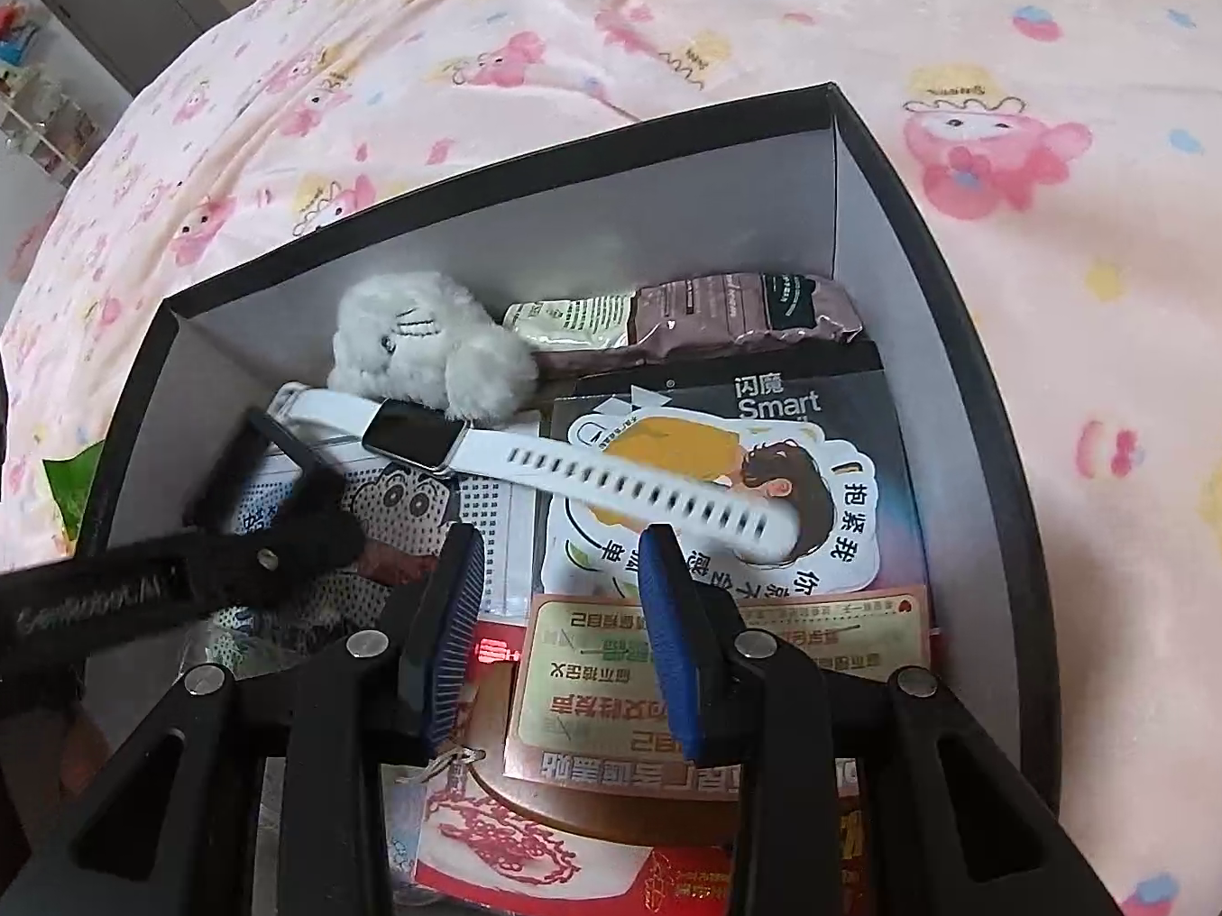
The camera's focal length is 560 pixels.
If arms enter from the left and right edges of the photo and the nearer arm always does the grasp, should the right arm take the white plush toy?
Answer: no
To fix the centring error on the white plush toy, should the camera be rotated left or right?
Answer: left
